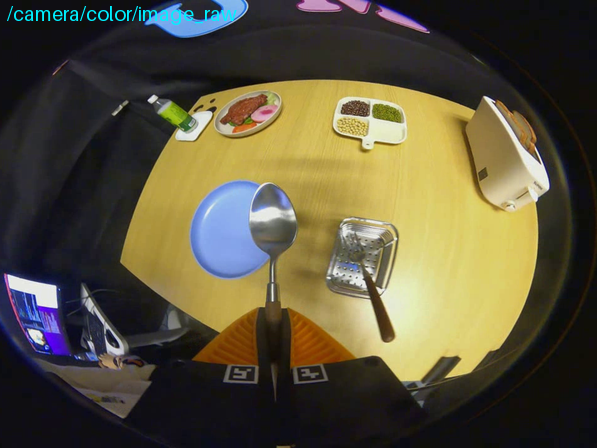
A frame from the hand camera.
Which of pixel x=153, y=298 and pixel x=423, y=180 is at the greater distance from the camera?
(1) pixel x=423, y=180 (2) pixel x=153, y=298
(2) pixel x=153, y=298
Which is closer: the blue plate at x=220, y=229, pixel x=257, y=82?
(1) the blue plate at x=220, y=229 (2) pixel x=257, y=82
(1) the blue plate at x=220, y=229
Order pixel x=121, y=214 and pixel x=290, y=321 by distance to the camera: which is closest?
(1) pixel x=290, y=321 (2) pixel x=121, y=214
(1) pixel x=290, y=321
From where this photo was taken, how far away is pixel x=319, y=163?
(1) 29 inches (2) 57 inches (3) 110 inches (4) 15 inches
(4) 15 inches
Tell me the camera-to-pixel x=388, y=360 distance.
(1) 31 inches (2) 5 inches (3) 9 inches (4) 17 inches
(3) 9 inches
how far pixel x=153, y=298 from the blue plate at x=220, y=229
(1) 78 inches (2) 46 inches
(2) 46 inches
